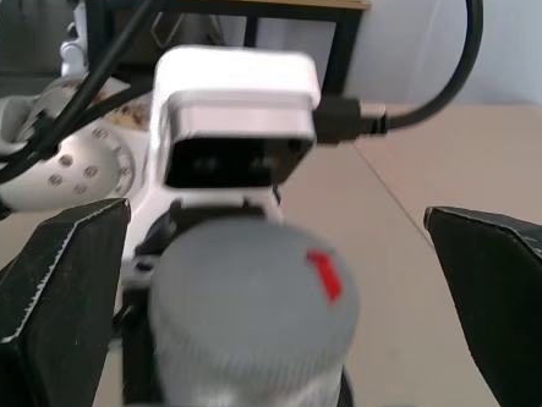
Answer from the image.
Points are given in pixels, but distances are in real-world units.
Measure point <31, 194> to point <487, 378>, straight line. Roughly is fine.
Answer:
22 centimetres
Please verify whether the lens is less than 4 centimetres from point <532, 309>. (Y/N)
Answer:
N
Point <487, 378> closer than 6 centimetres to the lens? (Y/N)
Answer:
N
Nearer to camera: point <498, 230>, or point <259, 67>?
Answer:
point <498, 230>
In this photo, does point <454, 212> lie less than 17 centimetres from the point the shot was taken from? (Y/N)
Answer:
Y
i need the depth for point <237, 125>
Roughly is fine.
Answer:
13 centimetres
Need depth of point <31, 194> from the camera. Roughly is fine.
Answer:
24 centimetres
